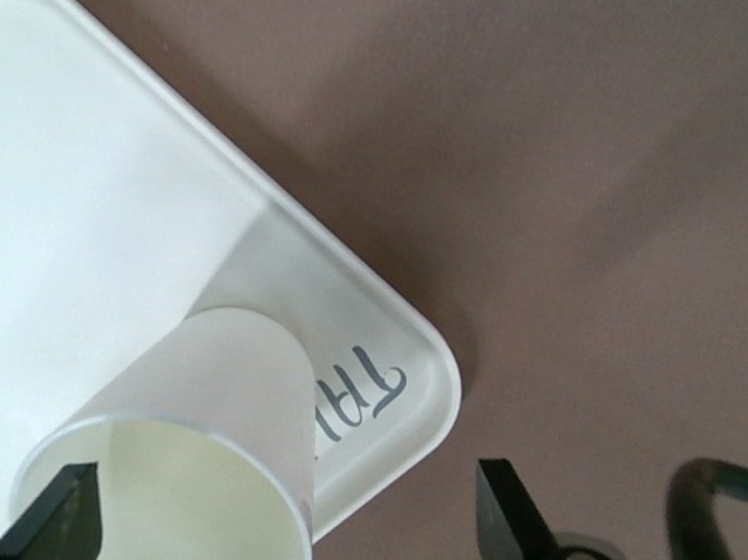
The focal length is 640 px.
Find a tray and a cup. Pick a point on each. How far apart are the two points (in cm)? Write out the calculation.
Tray: pixel (19, 209), depth ≈ 22.5 cm
Cup: pixel (233, 521), depth ≈ 18.5 cm
Gap across the image ≈ 12.3 cm
Depth gap = 22.5 − 18.5 = 4.0 cm
Total distance = √(gap across the image² + depth gap²) = √(12.3² + 4.0²) = 12.9 cm
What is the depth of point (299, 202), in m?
0.21
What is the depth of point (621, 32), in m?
0.18
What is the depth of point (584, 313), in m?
0.21
